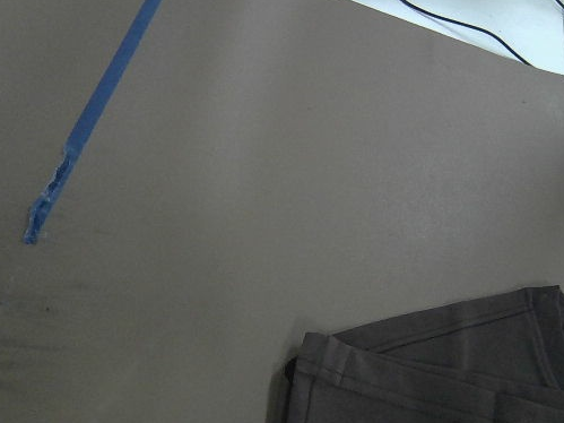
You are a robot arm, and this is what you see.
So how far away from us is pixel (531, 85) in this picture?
0.407 m
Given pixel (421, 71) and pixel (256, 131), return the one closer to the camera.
pixel (256, 131)
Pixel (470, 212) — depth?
0.338 m
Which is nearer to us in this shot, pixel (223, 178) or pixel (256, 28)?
pixel (223, 178)
